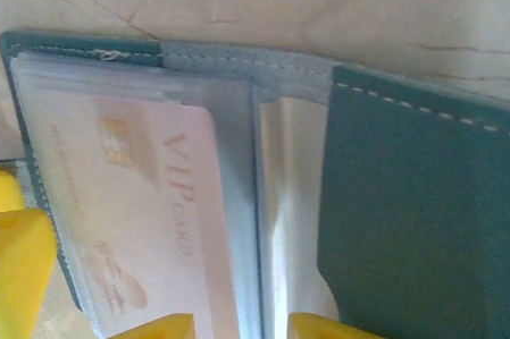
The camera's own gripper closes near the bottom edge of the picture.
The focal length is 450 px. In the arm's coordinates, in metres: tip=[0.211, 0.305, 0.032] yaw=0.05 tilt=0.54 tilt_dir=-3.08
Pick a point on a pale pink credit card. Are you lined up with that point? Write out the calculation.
Pale pink credit card: at (131, 172)
Going straight down, the gripper lands at: (274, 290)
Offset right in the picture ≈ -0.035 m
Offset up in the picture ≈ 0.026 m
Picture right, in the arm's axes = (cos(yaw), sin(yaw)) = (cos(0.05), sin(0.05)) = (0.999, 0.050)
Picture up, in the arm's axes = (-sin(yaw), cos(yaw)) = (-0.050, 0.999)
Move = offset right · picture right + offset up · picture up = -0.035 · (0.999, 0.050) + 0.026 · (-0.050, 0.999) = (-0.036, 0.024) m
New position = tip + move = (0.211, 0.305) + (-0.036, 0.024) = (0.175, 0.329) m
Distance to move = √((-0.036)² + 0.024²) = 0.043 m
Lined up (within 0.02 m)? 0.043 ≥ 0.02, so no
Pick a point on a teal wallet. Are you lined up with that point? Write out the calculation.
Teal wallet: at (454, 246)
Going straight down, the gripper lands at: (274, 290)
Offset right in the picture ≈ 0.035 m
Offset up in the picture ≈ 0.031 m
Picture right, in the arm's axes = (cos(yaw), sin(yaw)) = (cos(0.05), sin(0.05)) = (0.999, 0.050)
Picture up, in the arm's axes = (-sin(yaw), cos(yaw)) = (-0.050, 0.999)
Move = offset right · picture right + offset up · picture up = 0.035 · (0.999, 0.050) + 0.031 · (-0.050, 0.999) = (0.033, 0.033) m
New position = tip + move = (0.211, 0.305) + (0.033, 0.033) = (0.244, 0.338) m
Distance to move = √(0.033² + 0.033²) = 0.047 m
Lined up (within 0.02 m)? 0.047 ≥ 0.02, so no
